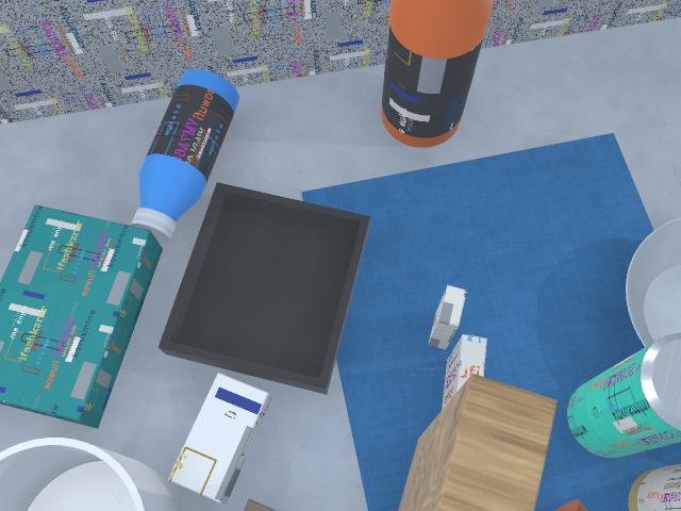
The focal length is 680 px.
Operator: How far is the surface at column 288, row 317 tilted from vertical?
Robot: ~90 degrees
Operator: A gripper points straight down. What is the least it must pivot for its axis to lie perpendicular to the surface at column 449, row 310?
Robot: ~1 degree
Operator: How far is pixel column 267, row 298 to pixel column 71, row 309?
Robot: ~5 inches
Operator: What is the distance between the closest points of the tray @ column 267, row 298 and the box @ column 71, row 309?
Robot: ~1 inch
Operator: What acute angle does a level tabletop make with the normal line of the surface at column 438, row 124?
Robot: ~0 degrees
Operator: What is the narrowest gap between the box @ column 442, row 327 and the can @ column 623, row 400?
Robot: ~4 inches
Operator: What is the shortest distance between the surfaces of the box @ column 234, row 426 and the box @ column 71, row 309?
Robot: ~3 inches
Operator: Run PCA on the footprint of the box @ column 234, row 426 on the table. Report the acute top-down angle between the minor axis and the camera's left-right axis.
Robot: ~23 degrees
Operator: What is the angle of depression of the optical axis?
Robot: ~68 degrees
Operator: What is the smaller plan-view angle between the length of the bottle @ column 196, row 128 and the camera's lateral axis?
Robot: ~74 degrees
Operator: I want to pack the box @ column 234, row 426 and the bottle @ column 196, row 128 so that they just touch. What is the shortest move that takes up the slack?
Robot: ~4 inches
